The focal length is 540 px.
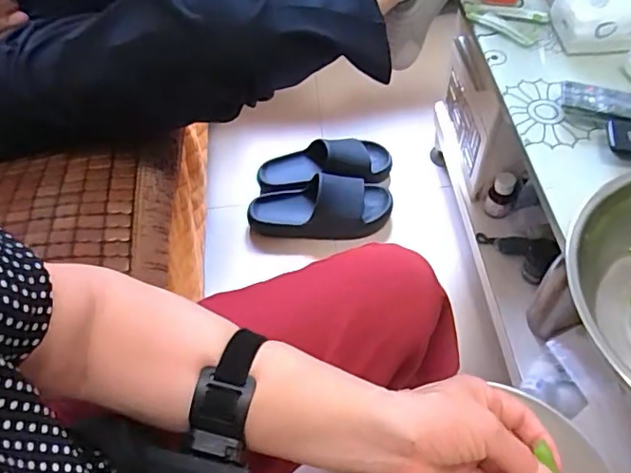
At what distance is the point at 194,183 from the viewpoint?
87.5 centimetres

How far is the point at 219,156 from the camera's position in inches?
51.51

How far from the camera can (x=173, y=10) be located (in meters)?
0.490

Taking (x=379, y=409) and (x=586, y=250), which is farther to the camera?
(x=586, y=250)

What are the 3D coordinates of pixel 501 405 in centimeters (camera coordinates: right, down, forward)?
(13.0, 11.7, 38.1)

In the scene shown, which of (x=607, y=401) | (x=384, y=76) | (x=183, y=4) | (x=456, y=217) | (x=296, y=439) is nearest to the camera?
(x=296, y=439)

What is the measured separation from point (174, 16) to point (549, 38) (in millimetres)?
525

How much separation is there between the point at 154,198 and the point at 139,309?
30.3 centimetres

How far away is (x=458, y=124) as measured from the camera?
970mm

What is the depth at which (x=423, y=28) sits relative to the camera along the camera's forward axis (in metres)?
0.834

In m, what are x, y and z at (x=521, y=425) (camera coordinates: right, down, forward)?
(0.145, 0.133, 0.385)

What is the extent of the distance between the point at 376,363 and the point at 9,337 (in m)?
0.273

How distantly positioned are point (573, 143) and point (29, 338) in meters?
0.592

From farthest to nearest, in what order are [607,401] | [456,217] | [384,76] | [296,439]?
[456,217] → [384,76] → [607,401] → [296,439]

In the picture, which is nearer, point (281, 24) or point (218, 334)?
point (218, 334)

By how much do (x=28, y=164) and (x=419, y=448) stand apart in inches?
22.72

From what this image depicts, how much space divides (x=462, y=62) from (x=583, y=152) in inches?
14.32

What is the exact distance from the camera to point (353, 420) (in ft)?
1.112

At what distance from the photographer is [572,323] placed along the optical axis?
0.728 m

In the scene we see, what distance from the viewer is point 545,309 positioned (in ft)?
2.438

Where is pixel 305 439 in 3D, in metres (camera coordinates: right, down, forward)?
(-0.006, 0.125, 0.339)

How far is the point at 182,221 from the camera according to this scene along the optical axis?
0.763 meters

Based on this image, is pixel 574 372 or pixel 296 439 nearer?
pixel 296 439
